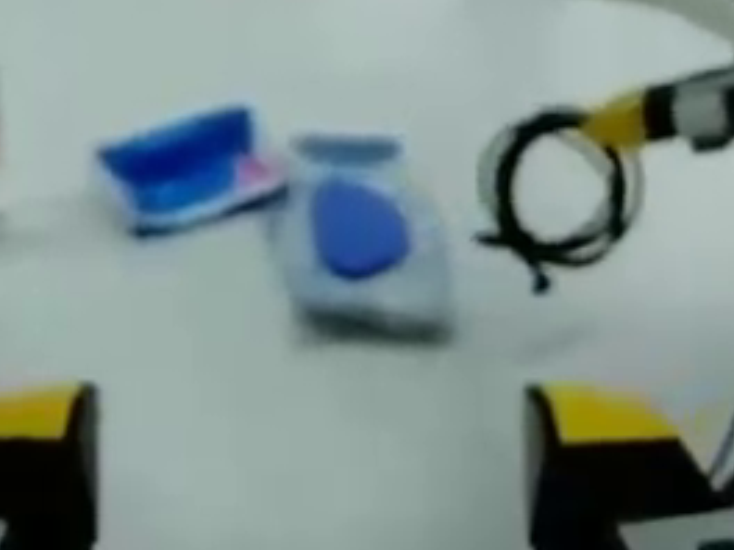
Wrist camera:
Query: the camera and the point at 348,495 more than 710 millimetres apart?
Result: Nope
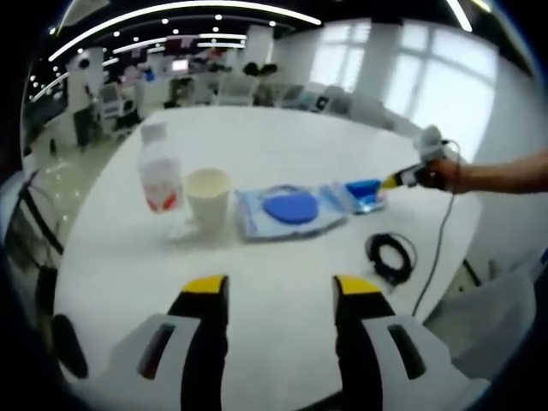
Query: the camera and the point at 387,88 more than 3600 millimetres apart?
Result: Nope
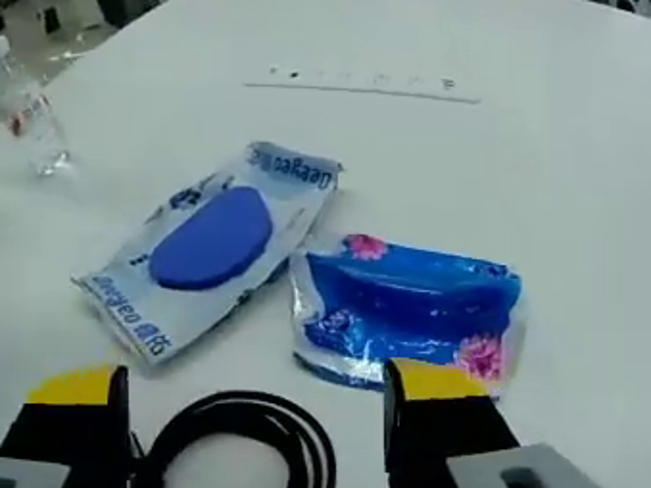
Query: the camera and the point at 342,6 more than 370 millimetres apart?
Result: Yep
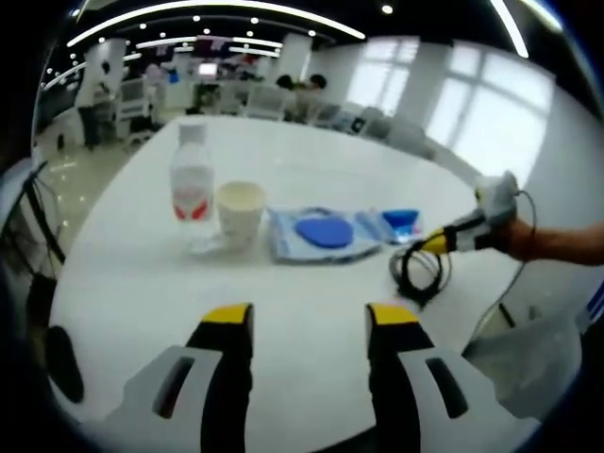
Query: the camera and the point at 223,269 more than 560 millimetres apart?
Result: Nope
